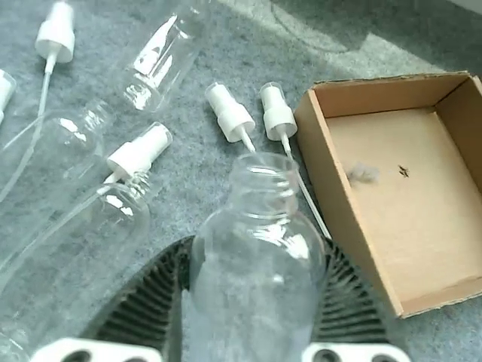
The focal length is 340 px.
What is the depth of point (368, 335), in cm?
8.1
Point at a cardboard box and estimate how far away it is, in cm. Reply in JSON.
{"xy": [409, 225], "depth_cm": 25.1}
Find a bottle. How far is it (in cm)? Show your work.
Pixel: (257, 271)
Edge pixels: (190, 256), (323, 258)
Apparent size = sqrt((323 - 190)^2 + (258 - 256)^2) = 133 px
Physical size: about 4.3 cm
Depth = focal length * physical size / apparent size = 340 * 4.3 / 133 = 11.0 cm
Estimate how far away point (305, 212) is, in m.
0.237
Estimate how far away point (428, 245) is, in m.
0.248
